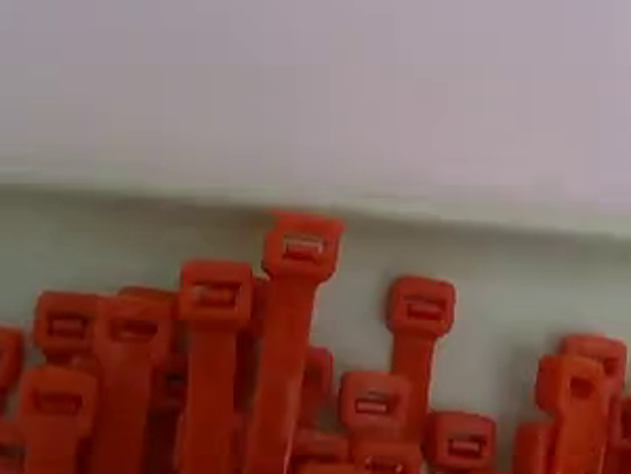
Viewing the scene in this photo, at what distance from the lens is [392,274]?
0.121 metres

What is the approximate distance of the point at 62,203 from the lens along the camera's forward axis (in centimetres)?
11.6

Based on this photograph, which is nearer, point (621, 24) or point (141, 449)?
point (141, 449)

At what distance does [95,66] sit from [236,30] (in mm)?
23

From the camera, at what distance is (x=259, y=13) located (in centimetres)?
13.4

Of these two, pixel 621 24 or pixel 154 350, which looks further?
pixel 621 24

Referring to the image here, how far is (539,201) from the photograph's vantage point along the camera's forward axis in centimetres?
13.3

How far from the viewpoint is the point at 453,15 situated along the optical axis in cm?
13.9

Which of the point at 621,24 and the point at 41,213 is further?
the point at 621,24

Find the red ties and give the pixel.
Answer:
(299, 247)

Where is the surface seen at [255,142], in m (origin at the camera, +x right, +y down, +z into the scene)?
(-0.009, -0.015, 0.129)

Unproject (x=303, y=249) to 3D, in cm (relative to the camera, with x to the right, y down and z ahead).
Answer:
(-0.1, 0.2, 10.8)

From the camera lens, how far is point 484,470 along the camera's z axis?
112 mm

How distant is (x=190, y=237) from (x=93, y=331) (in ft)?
0.060

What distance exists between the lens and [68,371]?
10.4cm

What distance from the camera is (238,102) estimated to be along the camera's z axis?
0.426 feet

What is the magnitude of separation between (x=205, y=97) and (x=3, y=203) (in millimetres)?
34

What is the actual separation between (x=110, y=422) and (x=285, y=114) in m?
0.054
